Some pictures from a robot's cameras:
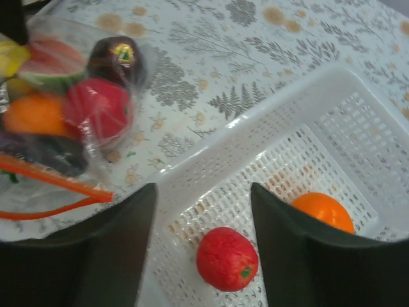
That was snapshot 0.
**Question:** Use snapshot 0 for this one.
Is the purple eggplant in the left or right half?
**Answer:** left

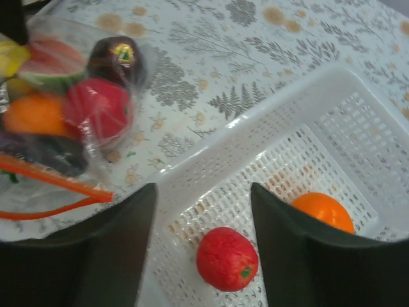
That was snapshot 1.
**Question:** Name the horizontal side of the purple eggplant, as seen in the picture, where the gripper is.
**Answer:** right

